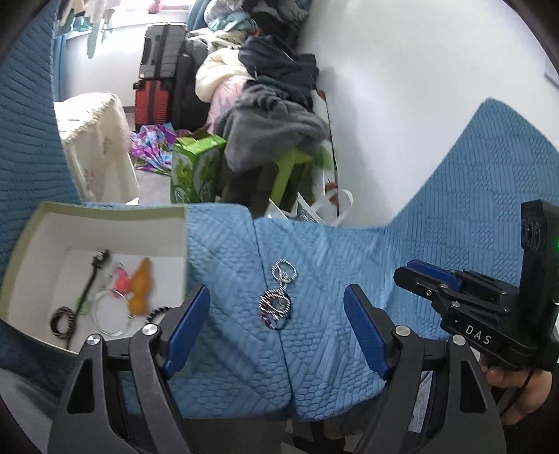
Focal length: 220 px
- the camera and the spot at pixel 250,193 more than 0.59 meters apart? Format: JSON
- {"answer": true}
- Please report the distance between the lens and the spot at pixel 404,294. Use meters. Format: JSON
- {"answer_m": 0.376}
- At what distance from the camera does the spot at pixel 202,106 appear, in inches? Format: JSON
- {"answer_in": 42.3}
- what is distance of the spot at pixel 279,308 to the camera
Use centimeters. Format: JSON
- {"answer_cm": 28.7}
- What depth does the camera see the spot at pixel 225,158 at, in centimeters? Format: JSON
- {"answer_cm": 71.8}
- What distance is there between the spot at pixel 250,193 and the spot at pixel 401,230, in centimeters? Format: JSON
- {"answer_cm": 52.9}
